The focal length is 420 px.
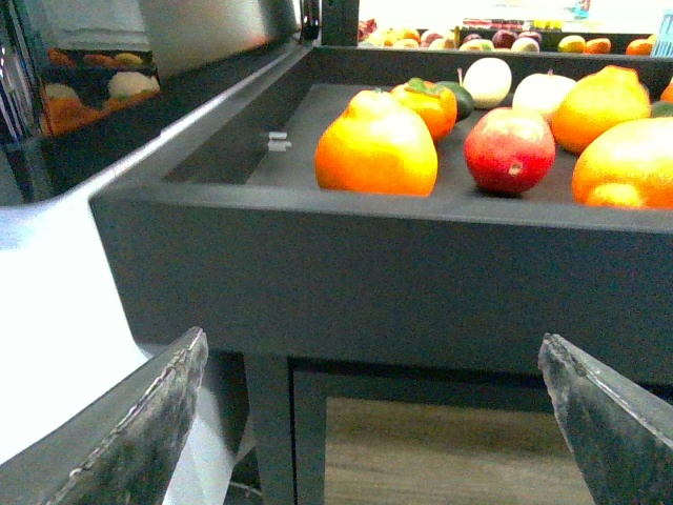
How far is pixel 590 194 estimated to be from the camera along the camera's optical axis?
30.0 centimetres

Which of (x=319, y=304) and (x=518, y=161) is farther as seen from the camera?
(x=518, y=161)

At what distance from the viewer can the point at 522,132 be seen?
13.28 inches

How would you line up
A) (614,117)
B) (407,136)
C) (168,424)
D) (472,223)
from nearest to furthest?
(168,424) < (472,223) < (407,136) < (614,117)

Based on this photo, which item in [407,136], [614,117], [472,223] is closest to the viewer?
[472,223]

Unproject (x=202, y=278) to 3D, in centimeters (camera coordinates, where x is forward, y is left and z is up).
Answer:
(20.1, 6.4, -1.0)

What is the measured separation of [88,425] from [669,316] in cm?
22.9

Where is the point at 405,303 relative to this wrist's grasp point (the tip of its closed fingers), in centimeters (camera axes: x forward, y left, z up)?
(9.8, -2.4, -0.1)

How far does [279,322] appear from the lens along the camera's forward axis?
0.690 ft

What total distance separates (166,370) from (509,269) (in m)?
0.155

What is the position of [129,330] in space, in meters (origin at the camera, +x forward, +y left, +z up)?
(0.219, 0.108, -0.039)

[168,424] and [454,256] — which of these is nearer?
[168,424]

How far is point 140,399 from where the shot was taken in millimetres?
73

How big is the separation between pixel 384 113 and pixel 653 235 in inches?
7.30

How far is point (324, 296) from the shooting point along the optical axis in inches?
7.91

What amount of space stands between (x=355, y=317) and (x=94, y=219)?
0.130 meters

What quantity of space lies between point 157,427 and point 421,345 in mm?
153

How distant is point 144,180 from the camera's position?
20.4 centimetres

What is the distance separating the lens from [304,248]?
191 mm

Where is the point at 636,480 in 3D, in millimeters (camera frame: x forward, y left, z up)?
(72, -52, -39)

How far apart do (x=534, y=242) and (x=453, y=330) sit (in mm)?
56

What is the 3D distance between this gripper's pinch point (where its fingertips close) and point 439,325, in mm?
111

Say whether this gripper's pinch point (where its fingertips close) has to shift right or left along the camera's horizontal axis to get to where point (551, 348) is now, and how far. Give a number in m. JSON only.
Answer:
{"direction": "right", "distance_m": 0.041}

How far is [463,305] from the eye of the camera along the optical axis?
0.647ft

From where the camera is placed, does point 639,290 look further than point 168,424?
Yes

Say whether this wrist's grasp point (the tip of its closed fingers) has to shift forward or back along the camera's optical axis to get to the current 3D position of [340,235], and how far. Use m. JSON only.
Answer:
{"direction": "forward", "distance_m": 0.085}

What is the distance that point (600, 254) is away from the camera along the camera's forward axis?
181 mm
